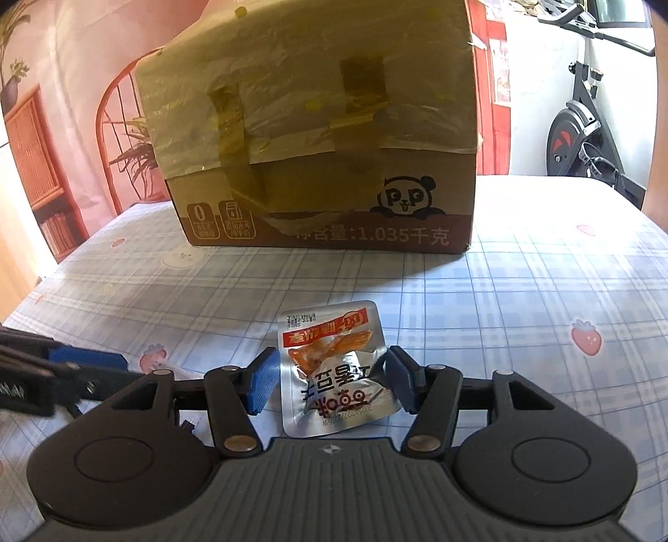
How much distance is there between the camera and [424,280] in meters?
0.218

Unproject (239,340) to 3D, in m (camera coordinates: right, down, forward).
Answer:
(-0.062, 0.042, 0.200)

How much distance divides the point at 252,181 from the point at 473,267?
0.615ft

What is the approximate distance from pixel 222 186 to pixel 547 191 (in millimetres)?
379

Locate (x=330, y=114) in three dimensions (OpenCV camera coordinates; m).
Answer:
(-0.001, -0.113, 0.194)

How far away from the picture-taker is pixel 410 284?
218 millimetres

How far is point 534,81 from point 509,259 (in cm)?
147.7

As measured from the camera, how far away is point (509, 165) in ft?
1.887

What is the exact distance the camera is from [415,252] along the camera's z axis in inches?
9.73

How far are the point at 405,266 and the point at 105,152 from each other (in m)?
0.668

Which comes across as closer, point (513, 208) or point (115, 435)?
point (115, 435)

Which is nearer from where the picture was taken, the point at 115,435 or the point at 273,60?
the point at 115,435

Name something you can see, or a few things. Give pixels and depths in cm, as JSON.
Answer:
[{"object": "box", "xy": [317, 167], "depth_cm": 21.9}]

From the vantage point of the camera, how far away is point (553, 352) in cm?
14.4

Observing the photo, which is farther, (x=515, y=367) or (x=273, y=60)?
(x=273, y=60)

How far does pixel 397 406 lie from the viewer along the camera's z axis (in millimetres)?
126

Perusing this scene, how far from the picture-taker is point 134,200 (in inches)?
23.10

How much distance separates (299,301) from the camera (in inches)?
8.76
